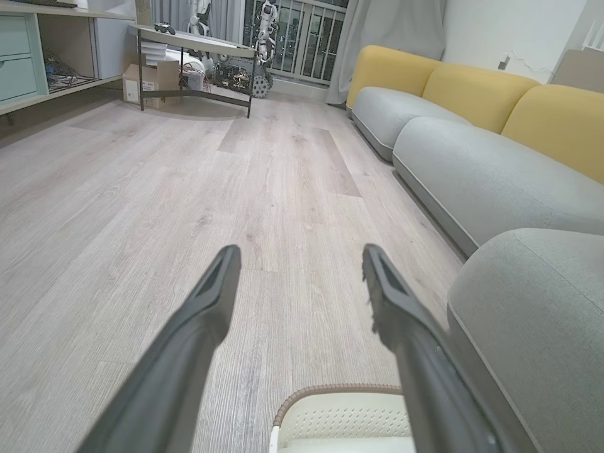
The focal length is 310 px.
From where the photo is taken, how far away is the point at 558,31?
179.8 centimetres

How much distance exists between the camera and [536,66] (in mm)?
1948

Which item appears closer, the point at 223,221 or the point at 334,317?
the point at 334,317

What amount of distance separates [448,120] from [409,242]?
0.917 metres

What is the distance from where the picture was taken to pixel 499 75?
1.910 metres

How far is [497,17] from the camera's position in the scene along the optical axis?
237.1 centimetres

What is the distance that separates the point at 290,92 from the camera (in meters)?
3.599

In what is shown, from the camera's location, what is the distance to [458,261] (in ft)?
3.666

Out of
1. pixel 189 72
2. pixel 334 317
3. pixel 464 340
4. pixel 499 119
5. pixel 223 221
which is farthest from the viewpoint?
pixel 189 72

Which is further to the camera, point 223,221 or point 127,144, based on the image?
point 127,144

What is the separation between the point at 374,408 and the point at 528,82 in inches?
81.54

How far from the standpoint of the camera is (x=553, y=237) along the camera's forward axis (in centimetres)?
58.7

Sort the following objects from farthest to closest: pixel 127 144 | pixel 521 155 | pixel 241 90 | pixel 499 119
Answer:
1. pixel 241 90
2. pixel 499 119
3. pixel 127 144
4. pixel 521 155

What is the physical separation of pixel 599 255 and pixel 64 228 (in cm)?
126.8

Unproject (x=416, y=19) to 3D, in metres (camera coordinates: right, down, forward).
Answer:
(1.199, -2.187, 3.097)

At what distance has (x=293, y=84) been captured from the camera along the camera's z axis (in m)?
3.574

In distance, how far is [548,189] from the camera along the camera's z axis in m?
0.901

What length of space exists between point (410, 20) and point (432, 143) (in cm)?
250.9

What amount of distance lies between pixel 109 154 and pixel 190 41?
0.928m

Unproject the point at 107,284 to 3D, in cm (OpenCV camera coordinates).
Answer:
(-46.4, 13.7, 74.2)

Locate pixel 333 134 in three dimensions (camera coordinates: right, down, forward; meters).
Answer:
(0.237, -0.712, 2.346)

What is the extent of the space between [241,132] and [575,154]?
1.769 metres

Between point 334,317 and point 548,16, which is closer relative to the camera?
point 334,317
